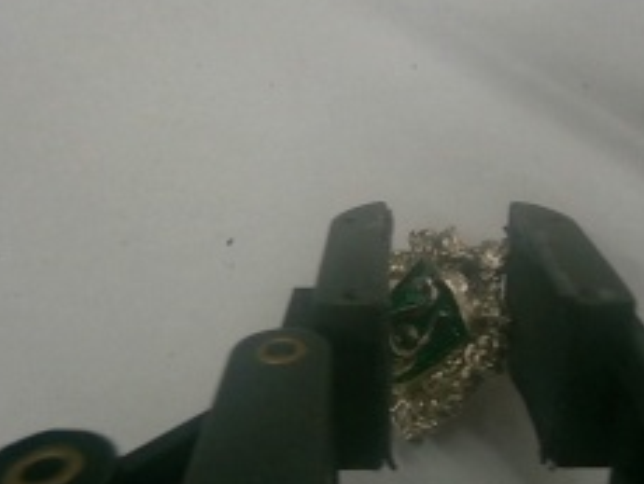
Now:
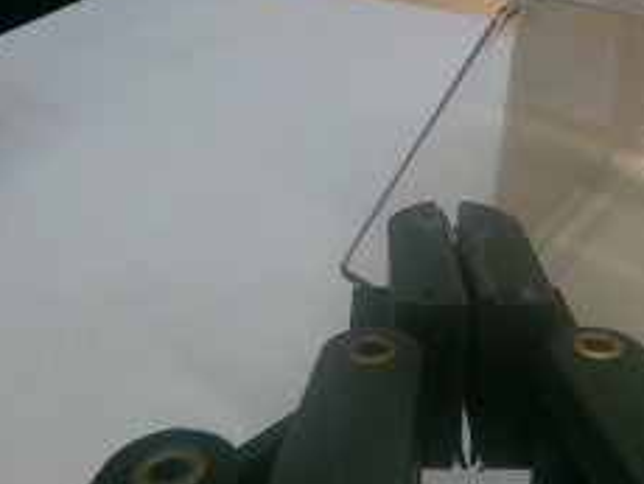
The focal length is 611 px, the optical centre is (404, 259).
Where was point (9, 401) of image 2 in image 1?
[76, 13]
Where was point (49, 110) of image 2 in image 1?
out of view
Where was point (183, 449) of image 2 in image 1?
on the gripper
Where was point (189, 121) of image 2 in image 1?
out of view
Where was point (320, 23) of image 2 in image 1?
out of view
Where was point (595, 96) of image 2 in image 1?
out of view
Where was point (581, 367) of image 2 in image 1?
on the gripper
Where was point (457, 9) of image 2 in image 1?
out of view
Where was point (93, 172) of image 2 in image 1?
out of view
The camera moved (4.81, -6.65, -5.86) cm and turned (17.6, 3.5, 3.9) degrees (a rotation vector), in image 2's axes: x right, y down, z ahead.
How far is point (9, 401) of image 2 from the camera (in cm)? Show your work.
Match in image 1: (76, 13)
Lens distortion: small
With the camera's turn undone = (76, 13) rotated by (-17.6, -3.5, -3.9) degrees = (41, 231)
Shift in y = 231 - 401 = -170 px
Pixels from centre = 231 - 259 = -28 px
Depth = (focal length · move down - pixels from centre · move ahead) / shift = (611 · (-6.65) - (-28) · (-5.86)) / (-170) = (-4063.15 - 164.08) / (-170) = -4227.23 / (-170) = 24.9 cm
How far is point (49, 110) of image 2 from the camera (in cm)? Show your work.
Match in image 1: out of view, so can't triangulate
Depth ≈ 41.9 cm
